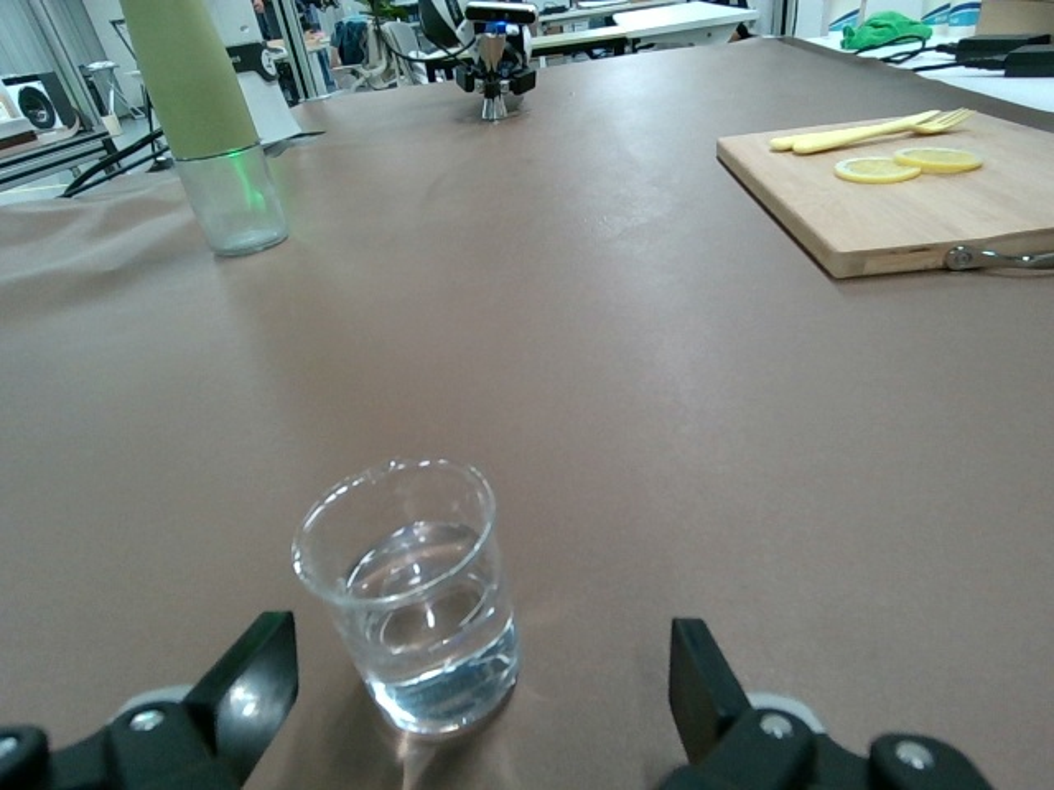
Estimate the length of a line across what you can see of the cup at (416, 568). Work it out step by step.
Actual size ≈ 7.4 cm
Edges: (359, 474), (499, 703)
Apparent size = √((499 − 359)² + (703 − 474)²) = 268 px
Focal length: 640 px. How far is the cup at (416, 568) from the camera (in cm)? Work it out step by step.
Depth = focal length × actual size / apparent size = 640 × 7.4 / 268 = 17.7 cm
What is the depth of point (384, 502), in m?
0.187
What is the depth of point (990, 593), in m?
0.180
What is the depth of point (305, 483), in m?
0.266
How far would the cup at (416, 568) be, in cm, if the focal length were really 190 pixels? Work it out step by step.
Depth = focal length × actual size / apparent size = 190 × 7.4 / 268 = 5.2 cm
